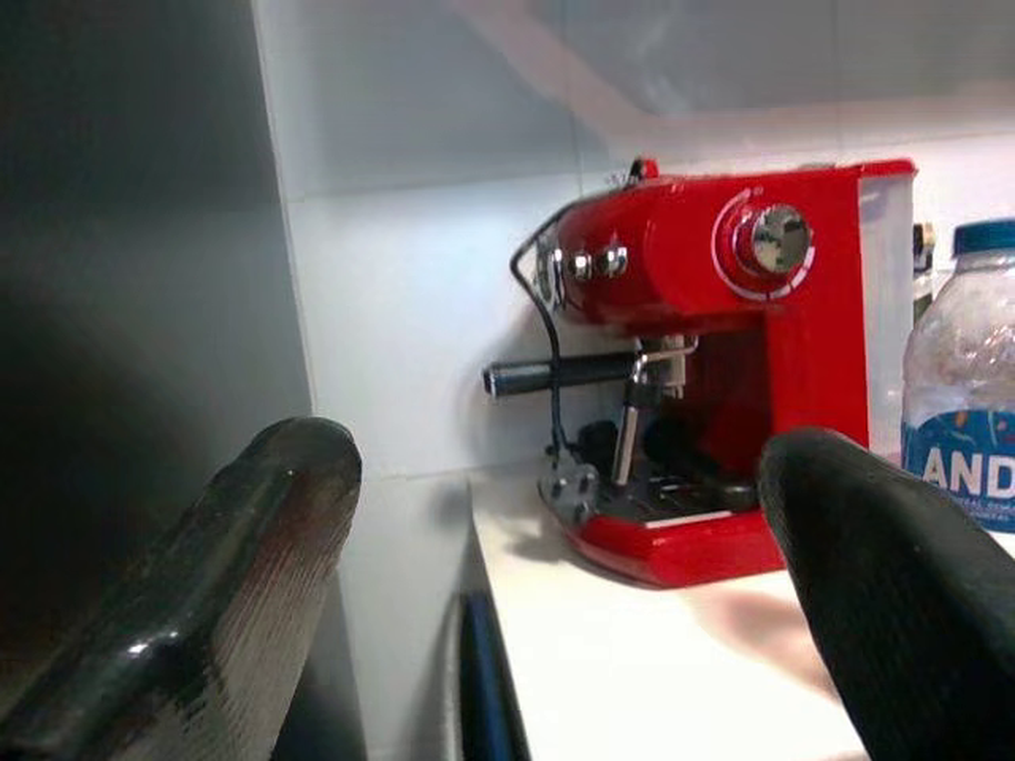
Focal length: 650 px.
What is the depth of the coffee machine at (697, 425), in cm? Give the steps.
Physical size ≈ 26.8 cm
Edges: (697, 582), (699, 176)
Size in the image = √((699 − 697)² + (582 − 176)²) = 406 px
Depth = focal length × physical size ÷ size in the image = 650 × 26.8 ÷ 406 = 42.9 cm
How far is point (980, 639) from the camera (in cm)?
5.8
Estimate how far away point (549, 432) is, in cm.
64.8
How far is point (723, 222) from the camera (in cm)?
41.1
